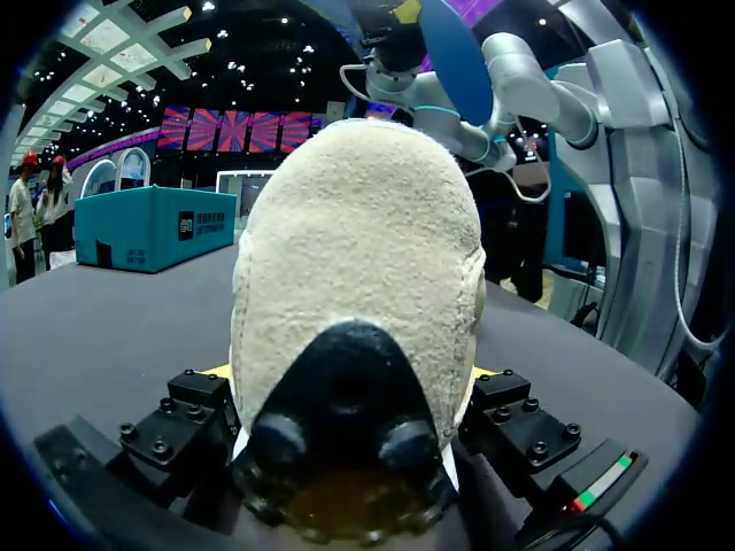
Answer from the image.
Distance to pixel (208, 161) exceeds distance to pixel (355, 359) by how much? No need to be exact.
Approx. 4.8 metres
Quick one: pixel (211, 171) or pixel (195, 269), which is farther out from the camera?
Pixel (211, 171)
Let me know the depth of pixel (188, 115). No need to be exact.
Approx. 4.1 metres
